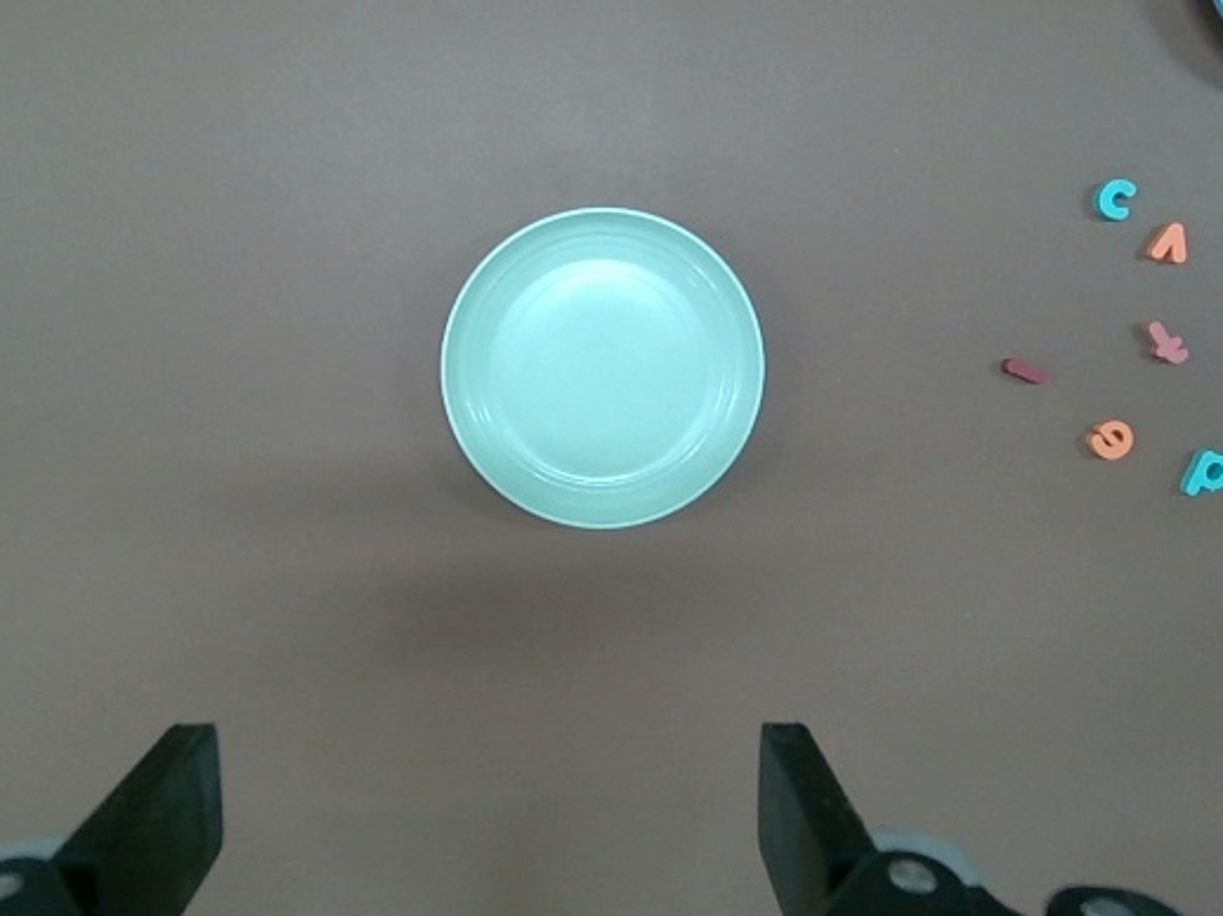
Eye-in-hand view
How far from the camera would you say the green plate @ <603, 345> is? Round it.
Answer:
0.58 metres or so.
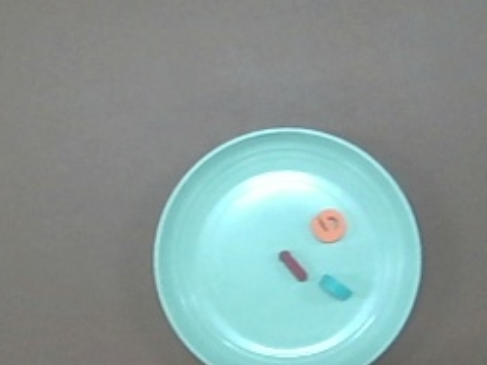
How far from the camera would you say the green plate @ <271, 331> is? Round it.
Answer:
0.58 metres or so.
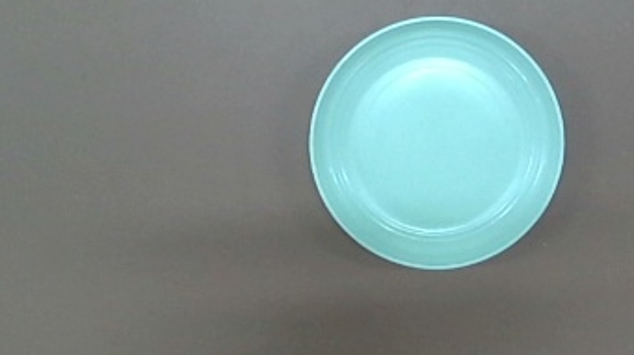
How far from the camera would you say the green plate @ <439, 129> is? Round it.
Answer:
0.58 metres or so.
